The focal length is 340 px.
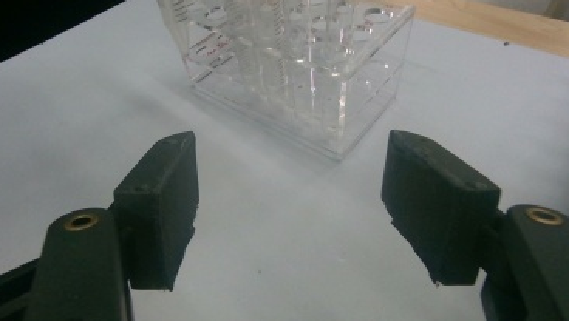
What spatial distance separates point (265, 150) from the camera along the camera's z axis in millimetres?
242

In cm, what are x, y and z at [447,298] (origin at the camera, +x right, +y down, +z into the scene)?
(8.1, 6.9, 17.1)

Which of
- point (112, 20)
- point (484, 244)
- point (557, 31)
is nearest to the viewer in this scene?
point (484, 244)

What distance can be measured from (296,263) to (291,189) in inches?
1.97

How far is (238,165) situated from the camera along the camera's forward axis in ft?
0.77

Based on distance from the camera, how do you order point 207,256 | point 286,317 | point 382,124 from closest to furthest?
point 286,317, point 207,256, point 382,124

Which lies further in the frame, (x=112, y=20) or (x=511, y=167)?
(x=112, y=20)

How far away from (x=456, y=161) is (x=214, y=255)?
14.7 centimetres

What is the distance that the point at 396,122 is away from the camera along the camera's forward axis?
9.85 inches

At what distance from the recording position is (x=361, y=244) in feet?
0.63

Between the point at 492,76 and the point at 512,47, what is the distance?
4.7 centimetres

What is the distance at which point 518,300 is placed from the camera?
6.5 centimetres

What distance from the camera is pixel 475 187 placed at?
0.242 ft

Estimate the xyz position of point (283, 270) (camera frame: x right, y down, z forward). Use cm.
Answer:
(-0.1, 6.1, 18.5)

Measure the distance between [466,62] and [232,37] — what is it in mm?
198

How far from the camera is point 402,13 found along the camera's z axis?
207 millimetres

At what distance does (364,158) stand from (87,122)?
0.23 m

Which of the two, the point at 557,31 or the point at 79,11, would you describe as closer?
the point at 557,31

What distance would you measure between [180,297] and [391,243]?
12.0cm

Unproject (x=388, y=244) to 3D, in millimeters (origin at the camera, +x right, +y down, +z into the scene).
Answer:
(58, 47, 191)

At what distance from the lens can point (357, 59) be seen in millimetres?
183

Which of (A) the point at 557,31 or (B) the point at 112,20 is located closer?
(A) the point at 557,31

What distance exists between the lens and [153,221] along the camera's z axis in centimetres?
7.1
